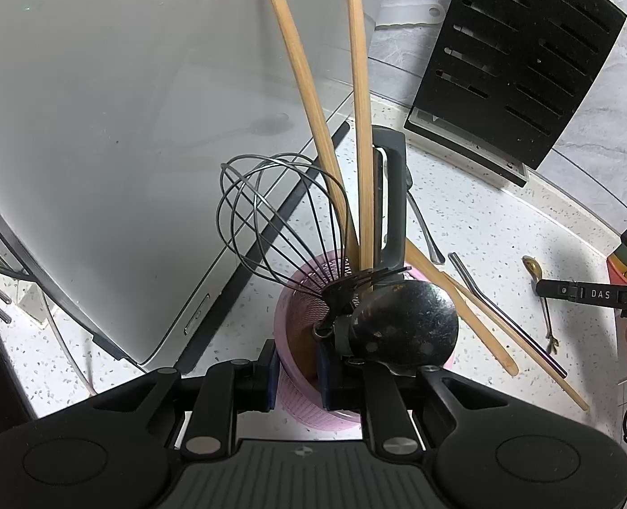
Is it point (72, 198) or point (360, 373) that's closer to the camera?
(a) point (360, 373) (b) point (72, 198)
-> b
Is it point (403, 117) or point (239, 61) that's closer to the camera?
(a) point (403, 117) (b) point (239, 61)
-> b
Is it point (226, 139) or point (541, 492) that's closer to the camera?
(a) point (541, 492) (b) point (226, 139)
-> a
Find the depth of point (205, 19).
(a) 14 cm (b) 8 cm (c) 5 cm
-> b
